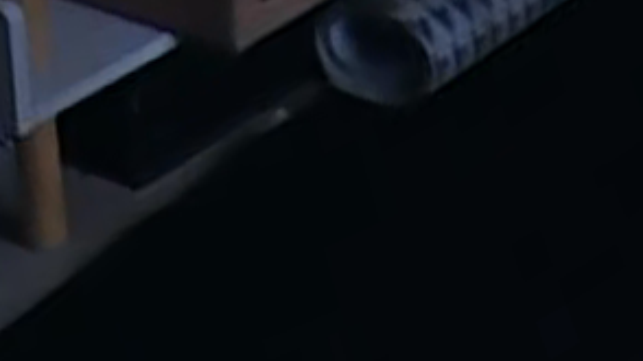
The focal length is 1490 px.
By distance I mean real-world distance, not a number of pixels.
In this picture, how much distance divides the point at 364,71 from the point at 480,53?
0.324ft

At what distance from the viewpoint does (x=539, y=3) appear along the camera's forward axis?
1250 mm

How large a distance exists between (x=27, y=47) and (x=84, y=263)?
0.194 metres

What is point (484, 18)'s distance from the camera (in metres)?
1.186

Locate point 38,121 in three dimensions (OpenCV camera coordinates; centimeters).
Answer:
(-17.2, -3.6, 92.9)

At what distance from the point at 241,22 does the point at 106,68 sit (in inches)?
3.87

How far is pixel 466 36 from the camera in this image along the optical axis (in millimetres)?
1175

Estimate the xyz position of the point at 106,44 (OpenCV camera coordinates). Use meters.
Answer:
(-0.135, -0.085, 0.955)

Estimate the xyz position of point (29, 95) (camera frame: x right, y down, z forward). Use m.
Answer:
(-0.171, -0.050, 0.897)

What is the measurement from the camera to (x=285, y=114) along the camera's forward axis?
1.182 metres

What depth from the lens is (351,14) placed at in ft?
3.812

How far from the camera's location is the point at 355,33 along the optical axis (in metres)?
1.162

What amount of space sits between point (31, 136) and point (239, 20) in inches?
5.76

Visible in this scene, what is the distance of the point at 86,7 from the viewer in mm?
932

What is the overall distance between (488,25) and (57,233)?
38.7 cm

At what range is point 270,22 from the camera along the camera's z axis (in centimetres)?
97.6

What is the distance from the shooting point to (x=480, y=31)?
1.188 metres
